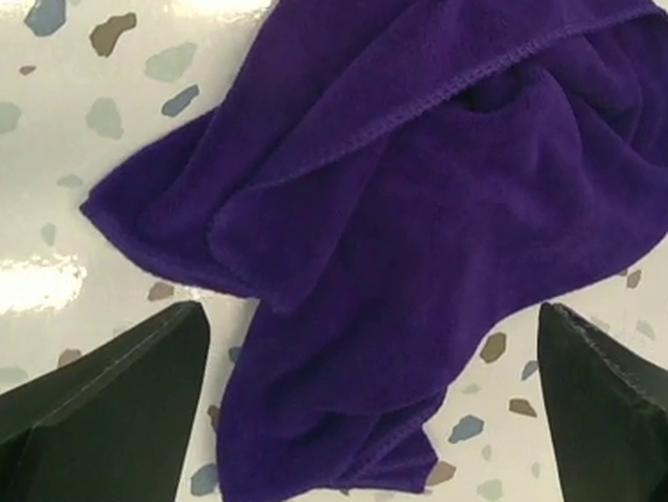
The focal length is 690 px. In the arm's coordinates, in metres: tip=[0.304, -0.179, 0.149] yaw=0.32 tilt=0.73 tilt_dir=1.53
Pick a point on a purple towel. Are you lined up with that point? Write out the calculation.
Purple towel: at (440, 147)
Going straight down, the gripper lands at: (293, 223)
Gap right in the image ≈ 0.053 m
Gap up in the image ≈ 0.026 m
Image right, in the arm's axes = (cos(yaw), sin(yaw)) = (cos(0.32), sin(0.32)) = (0.949, 0.315)
Image up, in the arm's axes = (-sin(yaw), cos(yaw)) = (-0.315, 0.949)
Move = gap right * image right + gap up * image up = 0.053 * (0.949, 0.315) + 0.026 * (-0.315, 0.949) = (0.042, 0.041) m
Goal = tip + move = (0.304, -0.179) + (0.042, 0.041) = (0.346, -0.138) m
Distance to move = sqrt(0.042^2 + 0.041^2) = 0.059 m
Lined up (within 0.02 m)? 0.059 >= 0.02, so no
